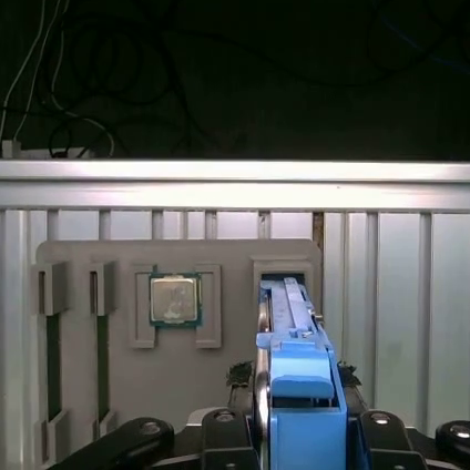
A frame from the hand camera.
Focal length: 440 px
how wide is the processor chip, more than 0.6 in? Yes
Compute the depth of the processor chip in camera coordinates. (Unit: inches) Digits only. 12.1
